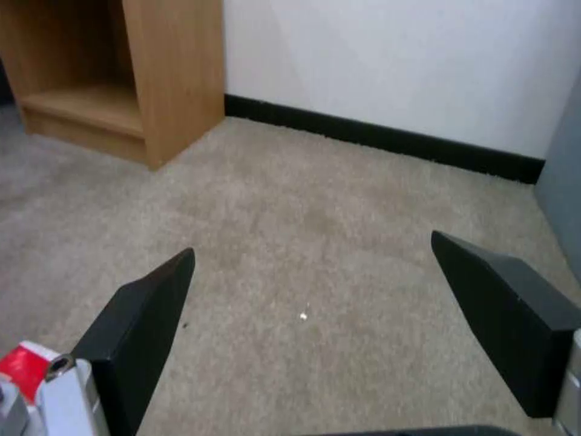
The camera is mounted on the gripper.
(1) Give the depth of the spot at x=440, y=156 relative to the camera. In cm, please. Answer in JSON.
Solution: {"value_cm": 74.9}
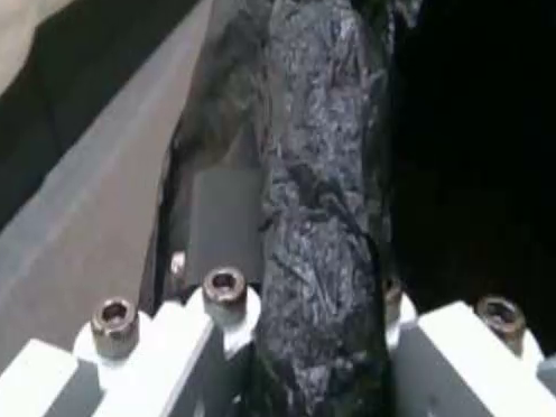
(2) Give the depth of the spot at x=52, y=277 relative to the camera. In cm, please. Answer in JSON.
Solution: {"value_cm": 46.5}
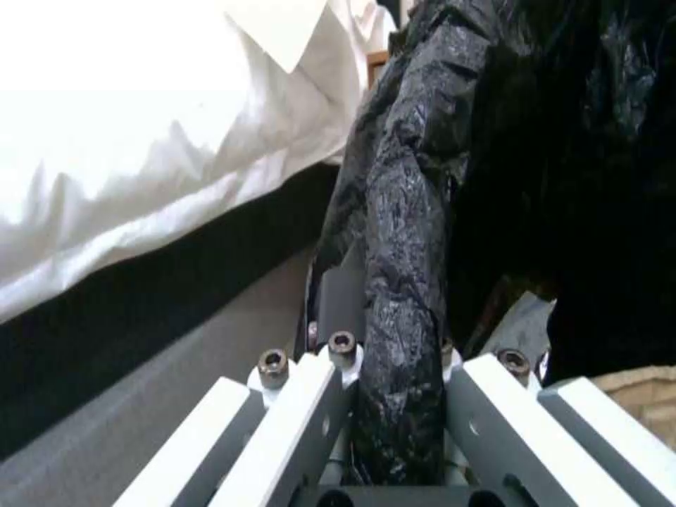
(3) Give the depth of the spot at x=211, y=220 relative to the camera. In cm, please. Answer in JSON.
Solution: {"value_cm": 42.9}
